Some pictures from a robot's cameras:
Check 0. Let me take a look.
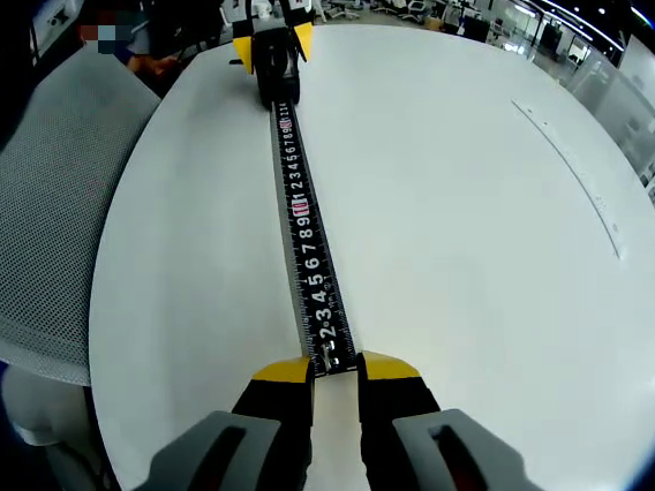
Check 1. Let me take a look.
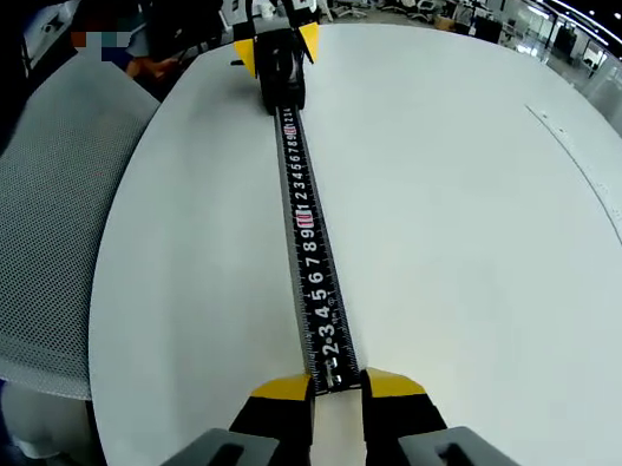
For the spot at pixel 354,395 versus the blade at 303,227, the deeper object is the blade at 303,227.
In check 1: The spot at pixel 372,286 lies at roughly 14.4 centimeters from the camera.
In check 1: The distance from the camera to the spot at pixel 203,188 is 20.2 centimeters.
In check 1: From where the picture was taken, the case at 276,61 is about 19.9 centimeters away.
